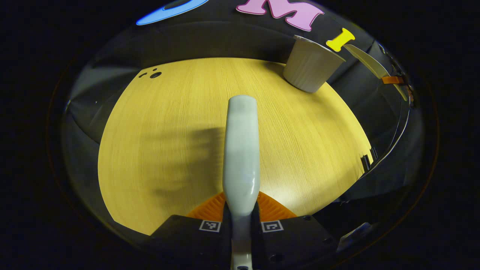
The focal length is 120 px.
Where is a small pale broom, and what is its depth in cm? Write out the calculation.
Position in the image: (241, 146)
Endpoints: (222, 182), (260, 182)
Size in pixels = 260 - 222 = 38 px
Physical size ~ 3.3 cm
Distance = focal length * physical size / size in pixels = 120 * 3.3 / 38 = 10.4 cm
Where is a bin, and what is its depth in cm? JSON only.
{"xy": [310, 66], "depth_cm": 28.6}
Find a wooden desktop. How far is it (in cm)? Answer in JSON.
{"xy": [164, 127], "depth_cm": 24.0}
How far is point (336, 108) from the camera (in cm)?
39.2
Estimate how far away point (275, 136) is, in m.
0.271
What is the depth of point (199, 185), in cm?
19.7
